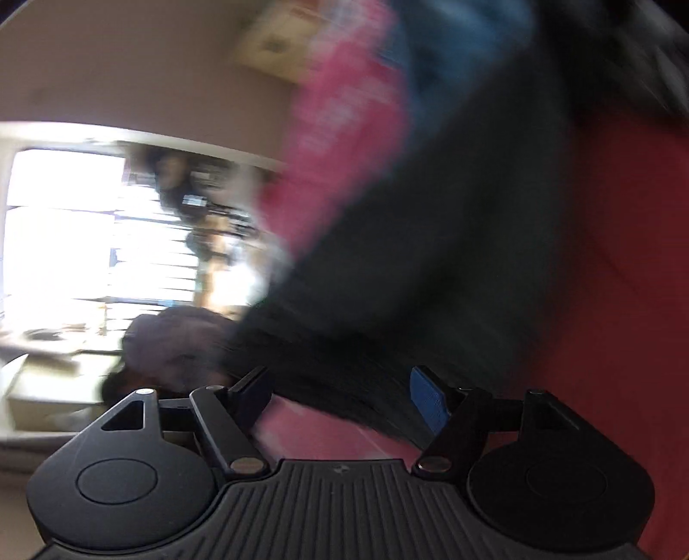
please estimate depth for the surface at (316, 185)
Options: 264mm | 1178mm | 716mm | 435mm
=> 435mm
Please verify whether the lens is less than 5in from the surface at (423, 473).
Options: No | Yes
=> Yes
